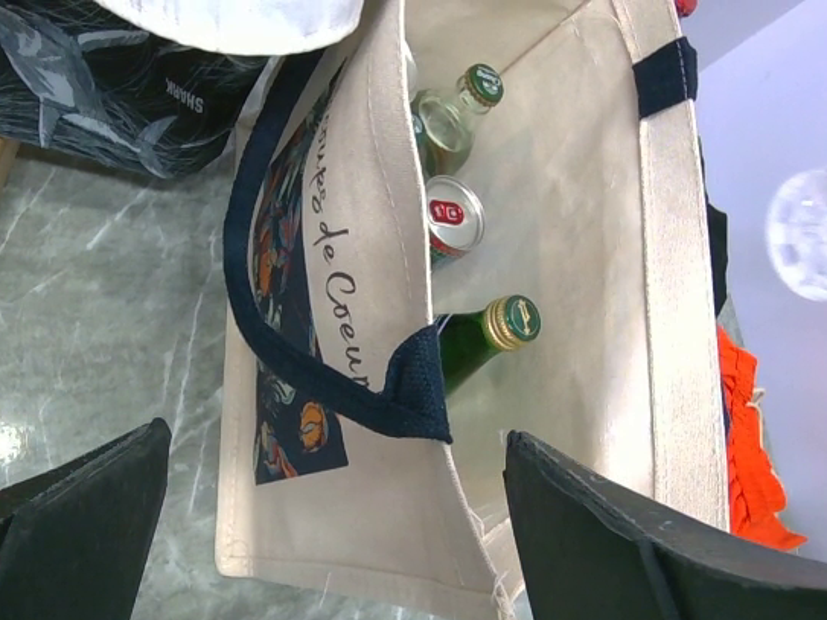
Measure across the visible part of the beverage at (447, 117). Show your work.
True span ≈ 6.1 cm
Endpoints: (428, 152), (477, 65)
Span in the image = √((477 - 428)² + (152 - 65)²) = 100 px
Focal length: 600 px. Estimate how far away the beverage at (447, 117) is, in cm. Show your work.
Distance from the camera = focal length · true span / span in the image = 600 · 6.1 / 100 = 36.6 cm
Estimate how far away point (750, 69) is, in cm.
80.2
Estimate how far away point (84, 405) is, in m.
0.367
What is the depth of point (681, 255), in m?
0.286
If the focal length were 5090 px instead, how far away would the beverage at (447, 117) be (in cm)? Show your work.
Distance from the camera = focal length · true span / span in the image = 5090 · 6.1 / 100 = 310.5 cm
